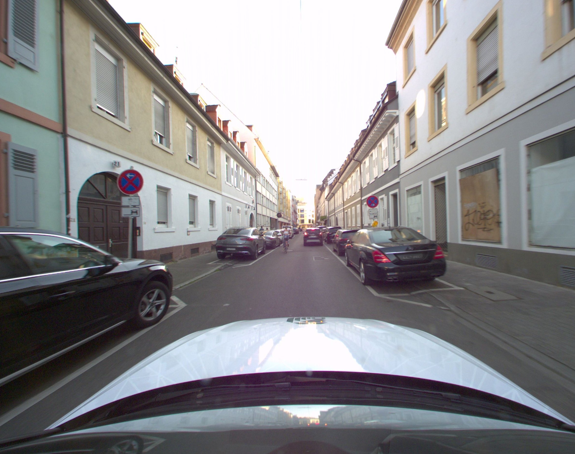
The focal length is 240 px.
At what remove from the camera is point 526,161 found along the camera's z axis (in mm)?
5327

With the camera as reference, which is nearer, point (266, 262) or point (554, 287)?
point (554, 287)

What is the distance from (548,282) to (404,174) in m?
8.80

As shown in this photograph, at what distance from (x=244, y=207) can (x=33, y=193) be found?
18.1 meters

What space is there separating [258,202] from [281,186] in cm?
3457

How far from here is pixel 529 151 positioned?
5323 mm

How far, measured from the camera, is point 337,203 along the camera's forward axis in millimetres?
39938

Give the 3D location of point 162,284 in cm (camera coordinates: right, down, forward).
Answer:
(-213, 97, 420)

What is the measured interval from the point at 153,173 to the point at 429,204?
11668 mm

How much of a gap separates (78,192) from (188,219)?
592 centimetres

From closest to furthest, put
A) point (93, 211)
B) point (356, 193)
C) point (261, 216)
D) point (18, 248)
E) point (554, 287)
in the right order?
point (18, 248) < point (554, 287) < point (93, 211) < point (356, 193) < point (261, 216)

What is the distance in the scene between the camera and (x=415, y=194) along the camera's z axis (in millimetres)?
12135

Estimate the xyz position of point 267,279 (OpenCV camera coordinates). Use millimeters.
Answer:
(-623, 1617, 7433)

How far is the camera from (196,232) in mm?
13638

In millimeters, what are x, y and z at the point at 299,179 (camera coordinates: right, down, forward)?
(1330, -5110, 26004)

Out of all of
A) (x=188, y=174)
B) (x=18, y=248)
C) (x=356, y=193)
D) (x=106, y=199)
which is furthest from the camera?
(x=356, y=193)

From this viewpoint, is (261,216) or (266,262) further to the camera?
(261,216)

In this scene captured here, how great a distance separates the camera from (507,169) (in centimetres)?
588

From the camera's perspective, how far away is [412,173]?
37.5 feet

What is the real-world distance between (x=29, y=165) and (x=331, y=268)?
8.63m

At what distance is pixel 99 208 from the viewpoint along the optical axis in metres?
7.74

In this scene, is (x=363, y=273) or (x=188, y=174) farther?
(x=188, y=174)

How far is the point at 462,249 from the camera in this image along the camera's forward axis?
775 centimetres
